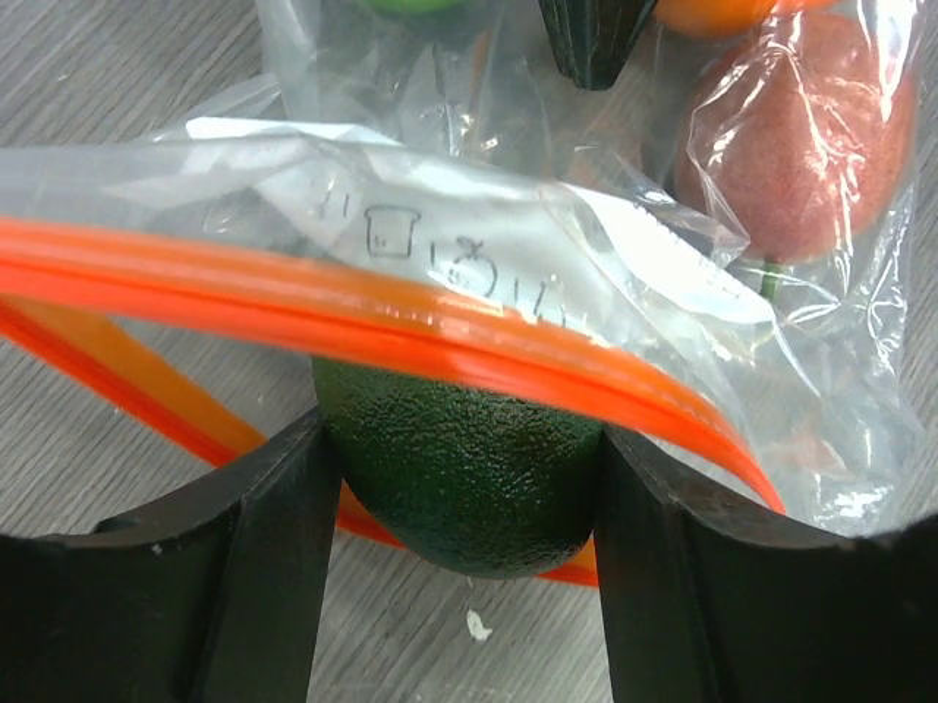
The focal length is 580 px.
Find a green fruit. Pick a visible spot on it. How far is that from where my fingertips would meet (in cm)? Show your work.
Where the fingertips would meet: pixel (460, 419), depth ~ 14.9 cm
Green fruit: pixel (479, 476), depth ~ 10.8 cm
Ahead = object depth - fingertip depth = 10.8 - 14.9 = -4.1 cm
Right of the fingertips ~ 0.4 cm
Down from the fingertips ~ 0.6 cm
Total distance = sqrt(ahead**2 + right**2 + down**2) = sqrt((-4.1)**2 + 0.4**2 + 0.6**2) = 4.2 cm
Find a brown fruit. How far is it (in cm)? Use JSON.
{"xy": [799, 131], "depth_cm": 13.9}
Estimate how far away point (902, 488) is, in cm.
18.6
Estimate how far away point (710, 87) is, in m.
0.155
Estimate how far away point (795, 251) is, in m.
0.150
